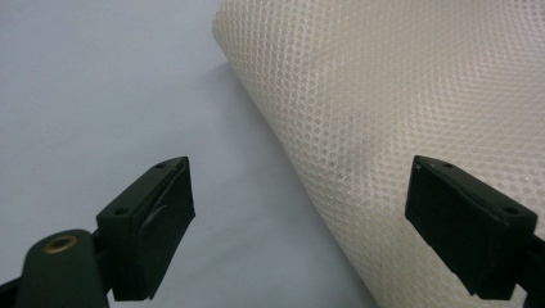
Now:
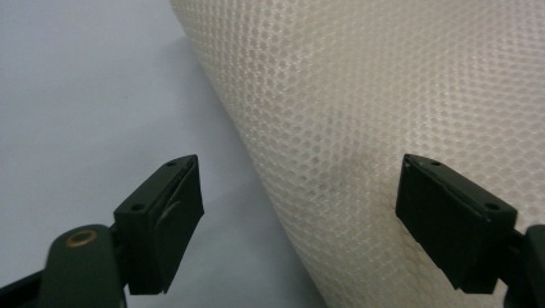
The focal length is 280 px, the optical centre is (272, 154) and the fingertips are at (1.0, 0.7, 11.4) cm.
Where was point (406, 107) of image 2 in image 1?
[411, 109]
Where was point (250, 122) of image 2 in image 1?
[285, 121]
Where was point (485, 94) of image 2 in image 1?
[485, 97]
